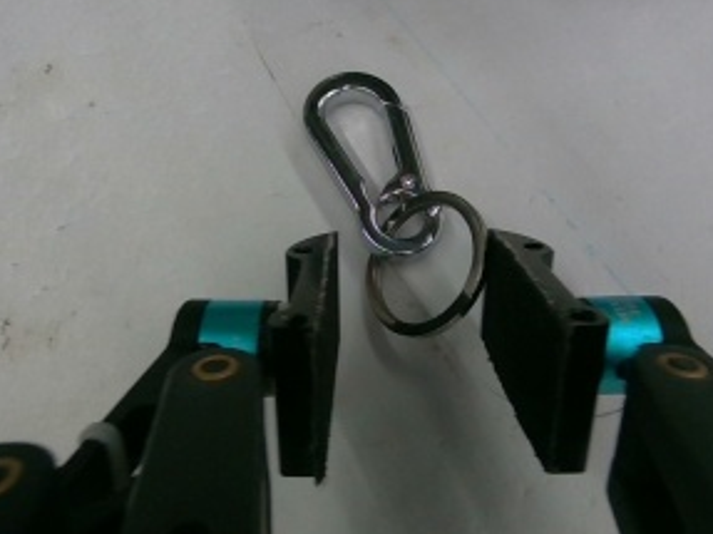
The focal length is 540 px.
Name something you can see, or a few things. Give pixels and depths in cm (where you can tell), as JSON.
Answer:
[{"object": "silver carabiner clip", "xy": [358, 147], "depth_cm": 12.9}, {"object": "key ring", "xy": [426, 329]}]

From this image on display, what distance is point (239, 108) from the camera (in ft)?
0.45

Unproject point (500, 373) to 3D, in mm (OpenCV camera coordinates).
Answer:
(26, 19, 97)

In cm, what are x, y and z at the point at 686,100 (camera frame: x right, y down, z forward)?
(7.3, -3.7, 11.8)

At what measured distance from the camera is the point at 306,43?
0.14 metres

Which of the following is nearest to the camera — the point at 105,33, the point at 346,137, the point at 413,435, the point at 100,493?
the point at 100,493

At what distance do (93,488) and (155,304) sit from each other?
0.226 ft

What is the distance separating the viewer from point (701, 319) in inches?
4.16

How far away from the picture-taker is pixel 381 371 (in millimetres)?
113

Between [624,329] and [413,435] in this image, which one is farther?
[413,435]

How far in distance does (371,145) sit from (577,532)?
0.298ft

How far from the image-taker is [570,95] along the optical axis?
0.12 meters

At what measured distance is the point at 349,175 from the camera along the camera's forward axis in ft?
0.41

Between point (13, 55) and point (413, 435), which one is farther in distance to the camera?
point (13, 55)

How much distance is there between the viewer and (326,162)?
128 mm

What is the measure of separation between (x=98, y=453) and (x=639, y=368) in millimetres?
66

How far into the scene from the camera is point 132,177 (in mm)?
137

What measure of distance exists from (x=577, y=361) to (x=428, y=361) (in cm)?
4.7
